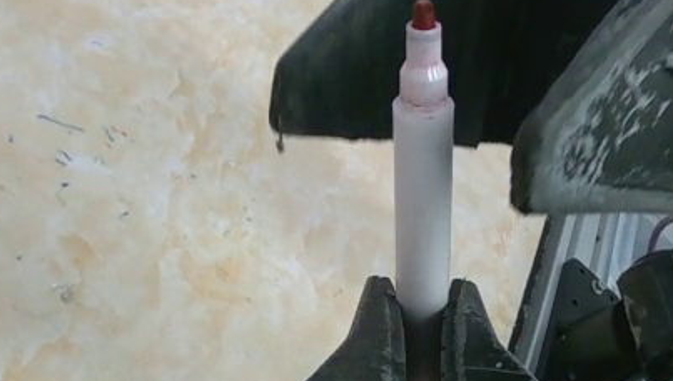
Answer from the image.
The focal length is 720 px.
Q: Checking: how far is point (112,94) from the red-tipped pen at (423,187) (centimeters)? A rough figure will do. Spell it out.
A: thirty-eight centimetres
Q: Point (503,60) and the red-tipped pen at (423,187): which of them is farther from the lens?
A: point (503,60)
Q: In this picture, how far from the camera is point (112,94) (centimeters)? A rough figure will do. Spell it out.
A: forty-five centimetres
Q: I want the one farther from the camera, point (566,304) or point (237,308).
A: point (566,304)
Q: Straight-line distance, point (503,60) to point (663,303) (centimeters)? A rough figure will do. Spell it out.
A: thirty-seven centimetres
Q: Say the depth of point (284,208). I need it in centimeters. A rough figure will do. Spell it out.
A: forty-nine centimetres
